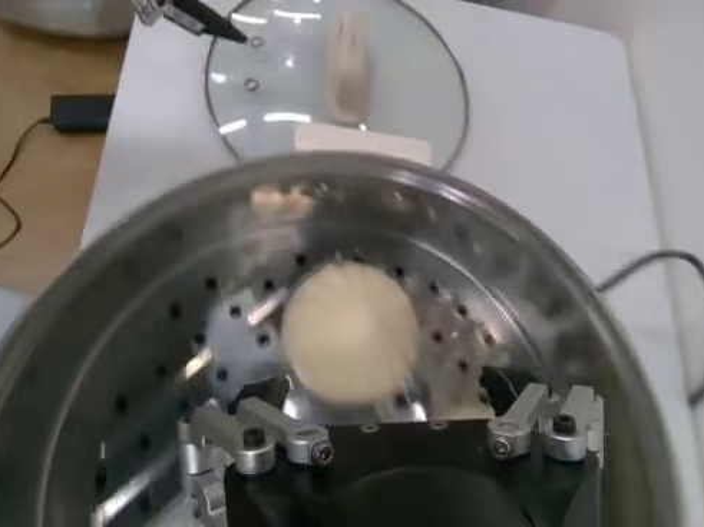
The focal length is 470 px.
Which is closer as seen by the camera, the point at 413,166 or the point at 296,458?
the point at 296,458

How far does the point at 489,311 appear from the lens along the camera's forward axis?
0.927 ft

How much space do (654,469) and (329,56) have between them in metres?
0.428

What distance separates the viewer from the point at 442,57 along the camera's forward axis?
1.699 feet

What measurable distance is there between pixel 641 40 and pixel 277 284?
1.837 feet

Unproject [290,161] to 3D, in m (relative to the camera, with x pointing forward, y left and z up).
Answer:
(0.231, 0.030, 0.050)

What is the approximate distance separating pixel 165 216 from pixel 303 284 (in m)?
0.079

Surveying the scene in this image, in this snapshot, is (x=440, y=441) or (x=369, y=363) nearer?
(x=440, y=441)

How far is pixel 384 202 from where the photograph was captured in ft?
0.860

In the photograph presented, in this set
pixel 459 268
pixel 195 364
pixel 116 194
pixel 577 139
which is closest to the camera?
pixel 195 364

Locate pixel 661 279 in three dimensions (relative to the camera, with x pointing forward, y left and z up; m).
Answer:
(0.492, -0.330, -0.018)

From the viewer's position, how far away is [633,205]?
512mm

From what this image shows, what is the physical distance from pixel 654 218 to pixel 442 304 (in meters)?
0.362

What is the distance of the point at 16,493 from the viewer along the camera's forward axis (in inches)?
7.90

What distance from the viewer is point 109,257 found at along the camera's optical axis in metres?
0.205

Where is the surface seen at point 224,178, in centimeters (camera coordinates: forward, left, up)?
(22.3, 6.0, 4.0)

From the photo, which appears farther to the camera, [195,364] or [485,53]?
[485,53]

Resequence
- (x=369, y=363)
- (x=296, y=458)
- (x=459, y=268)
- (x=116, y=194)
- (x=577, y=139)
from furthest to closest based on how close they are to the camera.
(x=577, y=139) → (x=116, y=194) → (x=459, y=268) → (x=369, y=363) → (x=296, y=458)

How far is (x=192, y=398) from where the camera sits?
264mm

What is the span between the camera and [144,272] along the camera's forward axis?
245mm

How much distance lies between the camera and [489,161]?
0.494 meters

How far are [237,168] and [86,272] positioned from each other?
0.080 m

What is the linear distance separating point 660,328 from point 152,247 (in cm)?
48.7
